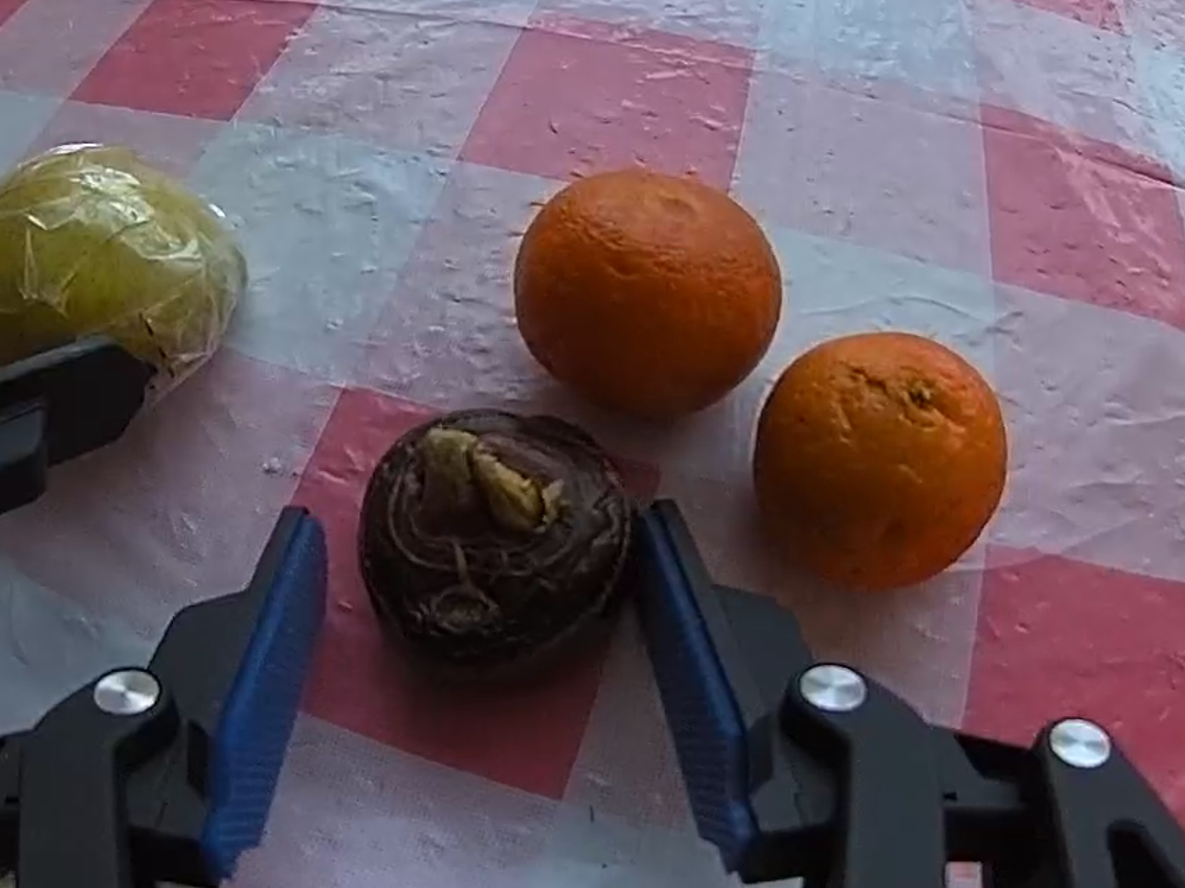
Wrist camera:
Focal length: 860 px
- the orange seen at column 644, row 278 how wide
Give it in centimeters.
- 4.0 centimeters
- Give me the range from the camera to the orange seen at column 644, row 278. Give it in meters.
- 0.119 meters
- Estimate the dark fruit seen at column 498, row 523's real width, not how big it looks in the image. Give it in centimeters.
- 3.7 centimeters
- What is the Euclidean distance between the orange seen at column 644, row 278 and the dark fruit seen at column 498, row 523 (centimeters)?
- 4.0 centimeters
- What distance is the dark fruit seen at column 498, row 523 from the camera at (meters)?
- 0.108 meters
